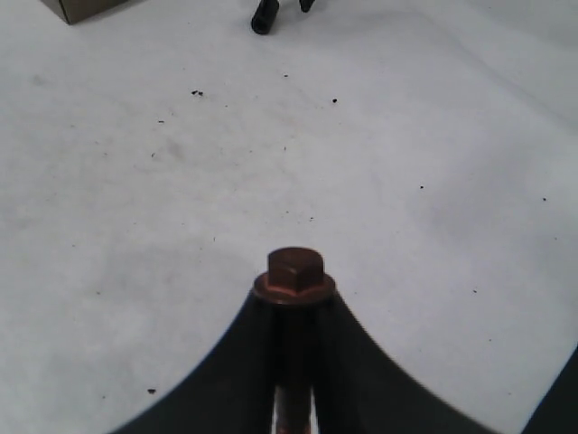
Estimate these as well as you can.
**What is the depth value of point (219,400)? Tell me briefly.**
About 6.8 cm from the camera.

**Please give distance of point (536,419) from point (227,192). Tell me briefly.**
The distance is about 21.5 cm.

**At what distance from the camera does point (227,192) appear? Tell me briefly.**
The camera is 29.4 cm from point (227,192).

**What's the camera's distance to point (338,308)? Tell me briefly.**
10.1 cm, roughly.

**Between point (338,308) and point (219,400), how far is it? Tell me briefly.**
About 4.0 cm.

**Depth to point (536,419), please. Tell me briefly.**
Somewhere near 23.1 cm.

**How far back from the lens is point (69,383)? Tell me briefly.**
Looks like 22.3 cm.

